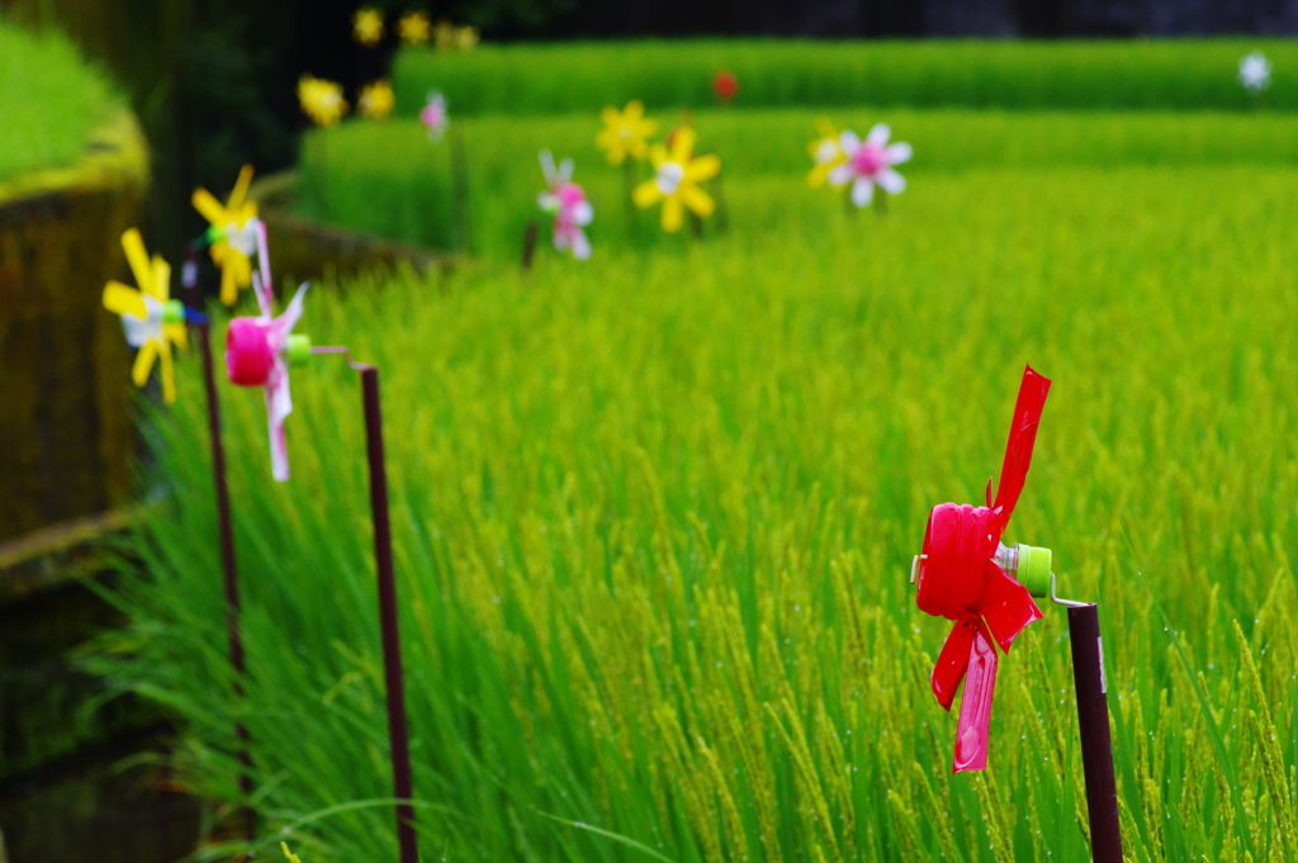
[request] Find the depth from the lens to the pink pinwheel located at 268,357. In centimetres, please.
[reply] 215.8 centimetres
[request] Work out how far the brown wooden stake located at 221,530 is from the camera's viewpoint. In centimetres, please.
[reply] 286.5 centimetres
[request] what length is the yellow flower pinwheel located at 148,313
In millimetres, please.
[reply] 228 millimetres
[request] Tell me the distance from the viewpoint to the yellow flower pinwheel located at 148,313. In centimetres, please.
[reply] 251.9 centimetres
